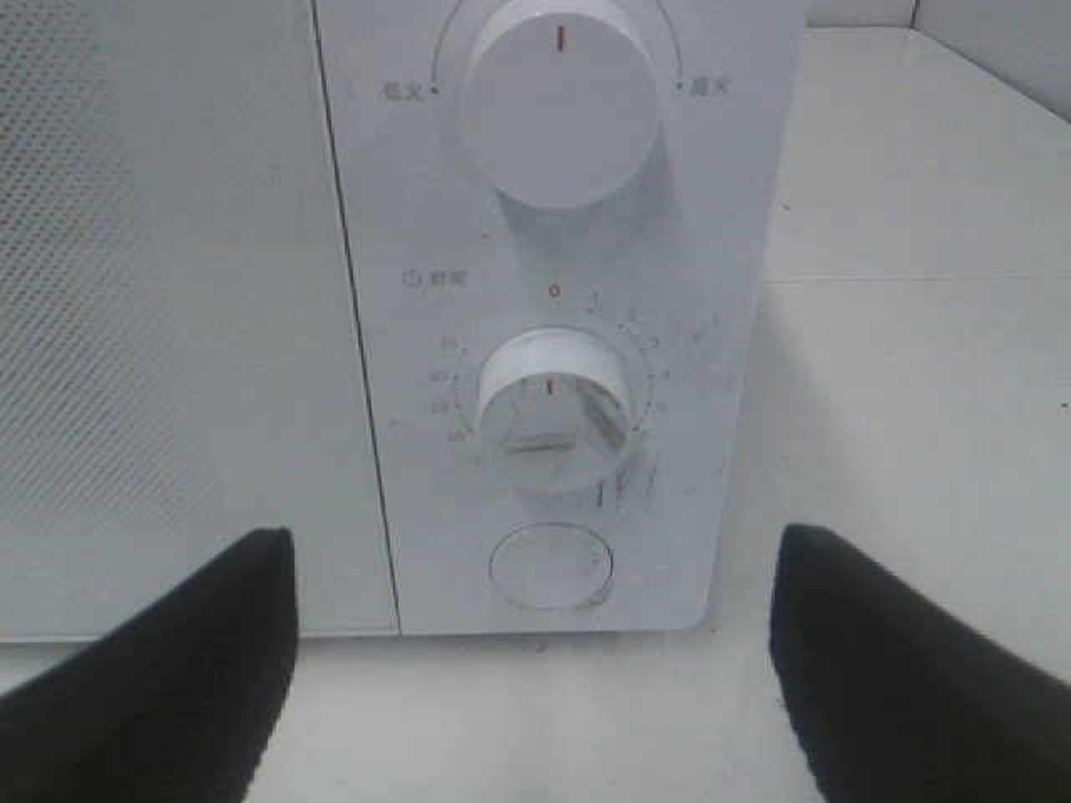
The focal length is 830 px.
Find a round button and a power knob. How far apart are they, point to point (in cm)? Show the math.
Round button: at (548, 567), depth ≈ 24.3 cm
Power knob: at (561, 101), depth ≈ 15.2 cm
Difference across the image ≈ 10.6 cm
Depth difference = 24.3 - 15.2 = 9.1 cm
Distance = sqrt(difference across the image^2 + depth difference^2) = sqrt(10.6^2 + 9.1^2) = 14.0 cm
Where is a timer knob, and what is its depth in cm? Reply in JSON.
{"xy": [553, 397], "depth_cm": 18.8}
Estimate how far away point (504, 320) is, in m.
0.196
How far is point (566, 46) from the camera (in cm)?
14.7
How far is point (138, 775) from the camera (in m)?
0.074
